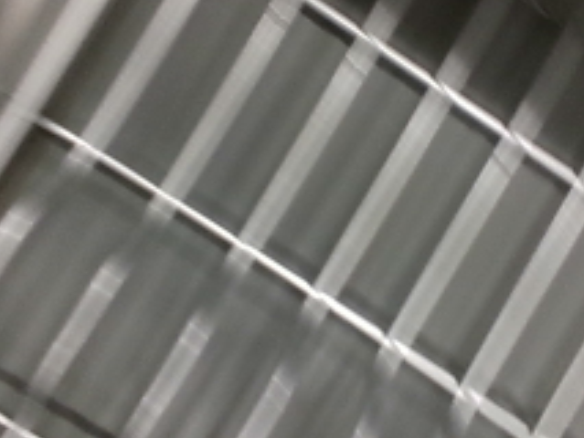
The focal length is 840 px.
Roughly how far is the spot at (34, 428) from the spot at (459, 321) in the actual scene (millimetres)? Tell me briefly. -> The 3D distance between the spot at (34, 428) and the spot at (459, 321) comes to 157 millimetres.
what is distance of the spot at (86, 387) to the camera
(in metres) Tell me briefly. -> The depth of the spot at (86, 387) is 0.306 metres.
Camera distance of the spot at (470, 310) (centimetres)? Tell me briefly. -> The spot at (470, 310) sits 30.8 centimetres from the camera.
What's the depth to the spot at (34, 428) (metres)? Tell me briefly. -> Seen from the camera, the spot at (34, 428) lies at a depth of 0.307 metres.
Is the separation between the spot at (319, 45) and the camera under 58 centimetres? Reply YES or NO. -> YES
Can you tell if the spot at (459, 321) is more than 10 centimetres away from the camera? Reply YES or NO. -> YES
